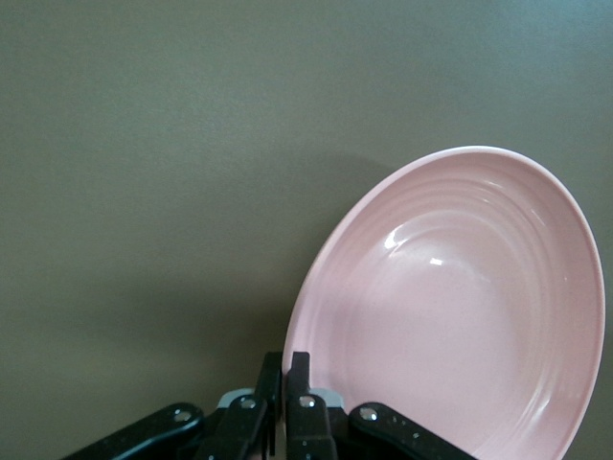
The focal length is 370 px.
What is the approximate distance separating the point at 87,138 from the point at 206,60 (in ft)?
0.250

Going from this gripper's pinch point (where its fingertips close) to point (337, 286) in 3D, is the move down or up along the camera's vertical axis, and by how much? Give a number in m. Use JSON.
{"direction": "up", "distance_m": 0.038}

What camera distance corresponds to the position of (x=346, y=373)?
17.9 centimetres

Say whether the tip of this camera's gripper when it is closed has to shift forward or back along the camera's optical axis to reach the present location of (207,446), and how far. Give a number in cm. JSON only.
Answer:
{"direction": "back", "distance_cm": 7.4}

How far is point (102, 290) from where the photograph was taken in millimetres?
201

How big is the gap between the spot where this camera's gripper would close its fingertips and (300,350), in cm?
1.2

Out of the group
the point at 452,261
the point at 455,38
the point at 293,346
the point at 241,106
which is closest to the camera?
the point at 293,346

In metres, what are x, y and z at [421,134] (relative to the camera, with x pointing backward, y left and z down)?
(-0.231, -0.070, -0.062)

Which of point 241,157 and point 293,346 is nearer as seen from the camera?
point 293,346

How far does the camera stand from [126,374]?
206 millimetres

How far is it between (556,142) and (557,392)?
0.525 feet

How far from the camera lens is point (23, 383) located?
0.644ft

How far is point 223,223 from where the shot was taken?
0.212 metres

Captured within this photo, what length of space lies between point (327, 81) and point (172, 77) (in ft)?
0.284

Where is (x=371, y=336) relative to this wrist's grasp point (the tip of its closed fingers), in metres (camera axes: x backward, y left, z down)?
(-0.019, -0.041, -0.011)

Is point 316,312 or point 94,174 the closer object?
point 316,312

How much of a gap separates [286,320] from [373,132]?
12.4 centimetres

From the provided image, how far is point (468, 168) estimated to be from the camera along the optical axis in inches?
6.71

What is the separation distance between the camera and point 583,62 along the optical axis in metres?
0.250

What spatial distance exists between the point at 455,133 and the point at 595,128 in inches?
4.21

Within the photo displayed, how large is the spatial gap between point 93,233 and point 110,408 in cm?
9.8

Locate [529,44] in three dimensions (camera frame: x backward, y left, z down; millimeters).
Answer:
(-242, -145, -125)

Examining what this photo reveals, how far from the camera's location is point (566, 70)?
0.812ft

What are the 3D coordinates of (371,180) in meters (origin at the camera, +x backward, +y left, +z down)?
(-0.227, -0.038, -0.033)

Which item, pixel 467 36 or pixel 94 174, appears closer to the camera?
pixel 94 174

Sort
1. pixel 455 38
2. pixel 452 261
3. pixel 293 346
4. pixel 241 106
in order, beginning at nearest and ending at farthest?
1. pixel 293 346
2. pixel 452 261
3. pixel 241 106
4. pixel 455 38

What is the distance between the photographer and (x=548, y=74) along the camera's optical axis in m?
0.246
